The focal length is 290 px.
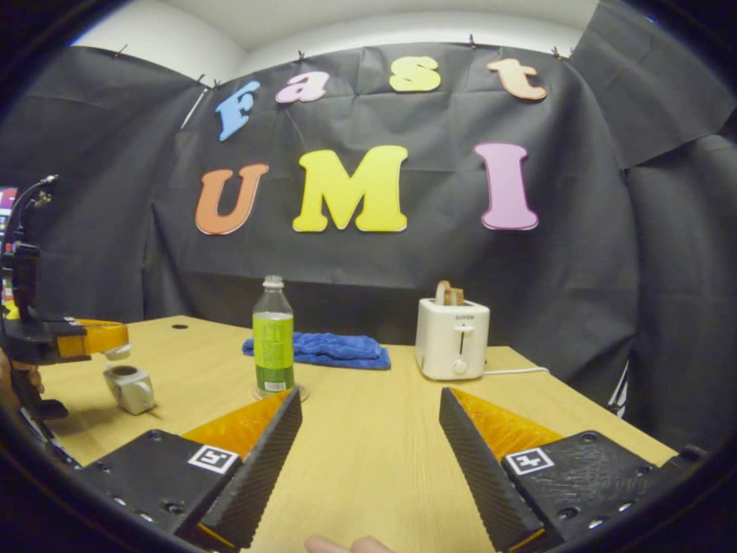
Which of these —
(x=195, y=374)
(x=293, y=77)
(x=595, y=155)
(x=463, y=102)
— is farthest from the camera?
(x=293, y=77)

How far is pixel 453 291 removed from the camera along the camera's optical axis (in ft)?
1.83

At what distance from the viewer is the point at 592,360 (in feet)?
1.86

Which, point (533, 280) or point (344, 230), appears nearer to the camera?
point (533, 280)

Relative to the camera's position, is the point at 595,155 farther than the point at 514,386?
Yes

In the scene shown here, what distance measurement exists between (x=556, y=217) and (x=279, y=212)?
33.02 inches

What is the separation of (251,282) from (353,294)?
14.19 inches

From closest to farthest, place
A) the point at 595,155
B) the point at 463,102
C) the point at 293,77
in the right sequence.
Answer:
the point at 595,155 → the point at 463,102 → the point at 293,77

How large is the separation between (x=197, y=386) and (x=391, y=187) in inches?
28.85

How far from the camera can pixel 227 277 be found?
2.939 feet

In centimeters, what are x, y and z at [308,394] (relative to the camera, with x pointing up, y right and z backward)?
(-22.2, -10.0, -41.8)

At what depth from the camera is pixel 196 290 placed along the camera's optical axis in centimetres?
93.7

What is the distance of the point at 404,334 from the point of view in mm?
748

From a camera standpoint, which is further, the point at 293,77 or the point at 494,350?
the point at 293,77

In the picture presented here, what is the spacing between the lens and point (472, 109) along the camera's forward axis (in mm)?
713

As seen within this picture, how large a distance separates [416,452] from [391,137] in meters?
0.91

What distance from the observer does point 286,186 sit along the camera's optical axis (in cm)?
87.0

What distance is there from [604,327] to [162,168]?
6.480 ft

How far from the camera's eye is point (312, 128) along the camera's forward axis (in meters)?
0.87

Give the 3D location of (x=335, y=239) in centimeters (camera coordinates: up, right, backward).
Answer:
(12.3, -9.6, -80.1)

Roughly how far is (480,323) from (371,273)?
0.37 meters

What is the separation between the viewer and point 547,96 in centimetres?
60.8

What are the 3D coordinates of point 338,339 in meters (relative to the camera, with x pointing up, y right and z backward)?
(-0.175, -0.072, -0.662)
